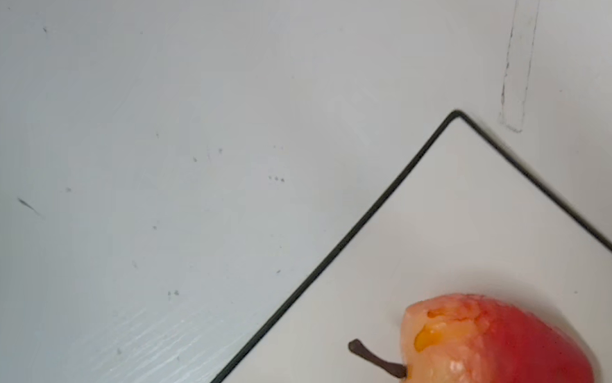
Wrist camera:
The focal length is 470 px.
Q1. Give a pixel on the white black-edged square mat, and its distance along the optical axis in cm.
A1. (499,201), 18.7 cm

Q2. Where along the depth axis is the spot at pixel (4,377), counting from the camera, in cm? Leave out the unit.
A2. 22.8

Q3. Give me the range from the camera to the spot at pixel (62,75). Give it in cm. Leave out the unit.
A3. 28.0

